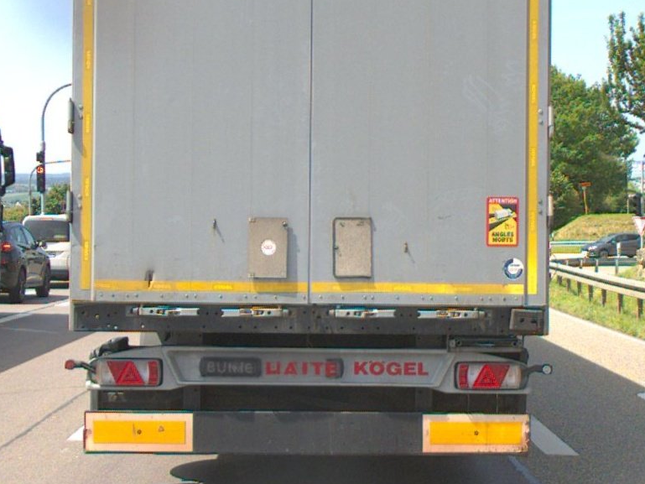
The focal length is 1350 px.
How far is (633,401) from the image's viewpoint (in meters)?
13.0

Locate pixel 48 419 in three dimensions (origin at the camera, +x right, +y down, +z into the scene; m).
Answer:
(-2.22, 1.37, 10.96)

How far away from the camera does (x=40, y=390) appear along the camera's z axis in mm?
13148

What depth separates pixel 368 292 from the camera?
707 centimetres

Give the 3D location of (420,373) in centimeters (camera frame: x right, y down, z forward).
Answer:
(53, 67, 727)

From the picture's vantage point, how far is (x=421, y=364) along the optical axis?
7239mm

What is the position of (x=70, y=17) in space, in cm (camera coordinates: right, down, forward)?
(-131, -111, 700)

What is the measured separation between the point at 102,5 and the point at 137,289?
1468 millimetres

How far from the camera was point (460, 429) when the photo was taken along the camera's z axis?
7.18m

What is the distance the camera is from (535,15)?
22.2 feet

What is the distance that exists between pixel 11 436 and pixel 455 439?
4.29 m

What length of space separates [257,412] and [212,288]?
1.40 m

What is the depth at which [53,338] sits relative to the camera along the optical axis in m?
19.4

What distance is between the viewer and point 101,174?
7205 mm

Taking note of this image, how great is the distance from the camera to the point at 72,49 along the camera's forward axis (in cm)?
700
